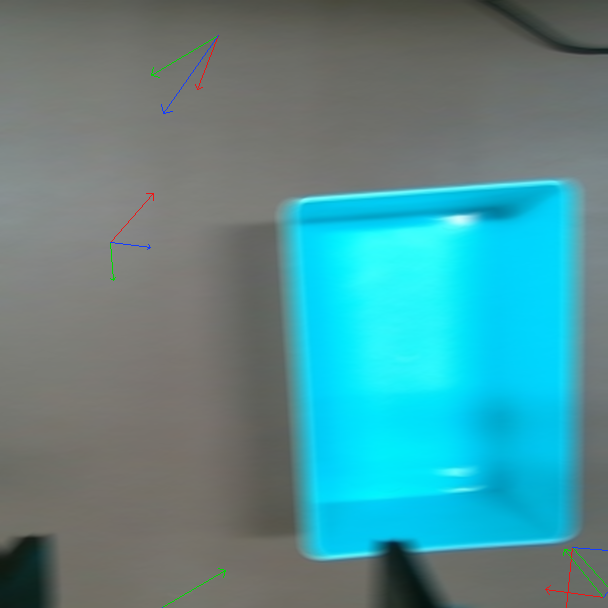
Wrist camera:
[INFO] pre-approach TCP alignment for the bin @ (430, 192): Right 0.160 metres and up 0.153 metres
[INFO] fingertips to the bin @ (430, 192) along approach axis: 0.324 metres
